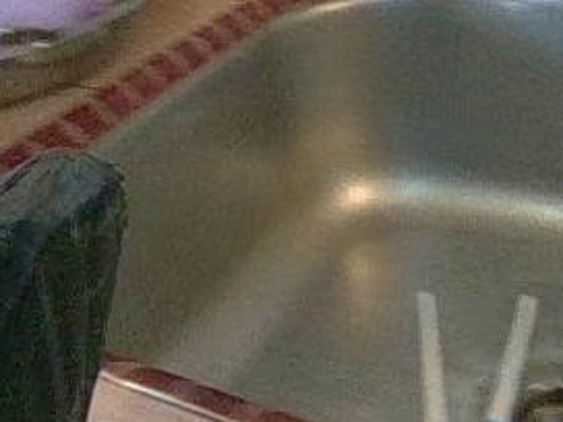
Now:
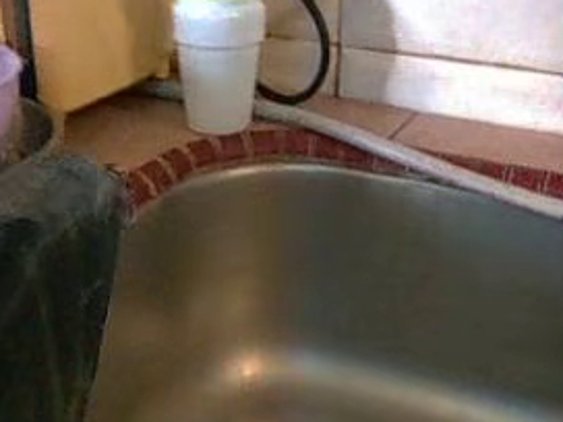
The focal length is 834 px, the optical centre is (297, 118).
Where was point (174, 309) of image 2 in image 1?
[281, 139]
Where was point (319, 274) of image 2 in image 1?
[417, 97]
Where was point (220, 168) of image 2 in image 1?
[310, 5]
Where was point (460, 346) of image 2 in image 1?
[561, 153]
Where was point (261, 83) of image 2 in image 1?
out of view
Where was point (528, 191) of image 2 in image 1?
out of view
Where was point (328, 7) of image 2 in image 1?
out of view
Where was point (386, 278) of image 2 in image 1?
[482, 94]
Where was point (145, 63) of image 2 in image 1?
out of view
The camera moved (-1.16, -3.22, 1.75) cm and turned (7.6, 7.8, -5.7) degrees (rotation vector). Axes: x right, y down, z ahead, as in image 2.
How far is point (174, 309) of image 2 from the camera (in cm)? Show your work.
Same point in image 1: (281, 139)
Lens distortion: small
Without the rotation = (281, 139) rotated by (-7.6, -7.8, 5.7) degrees = (158, 244)
Parallax in y = 244 - 309 = -65 px
Pixels from centre = 244 - 118 = 126 px
Depth = (focal length * move down - pixels from centre * move ahead) / parallax = (834 * (-3.22) - 126 * 1.75) / (-65) = (-2685.48 - 220.5) / (-65) = -2905.98 / (-65) = 44.7 cm
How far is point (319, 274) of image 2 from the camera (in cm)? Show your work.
Same point in image 1: (417, 97)
Lens distortion: small
Without the rotation = (417, 97) rotated by (-7.6, -7.8, 5.7) degrees = (299, 214)
Parallax in y = 214 - 274 = -60 px
Pixels from centre = 214 - 118 = 96 px
Depth = (focal length * move down - pixels from centre * move ahead) / parallax = (834 * (-3.22) - 96 * 1.75) / (-60) = (-2685.48 - 168) / (-60) = -2853.48 / (-60) = 47.6 cm
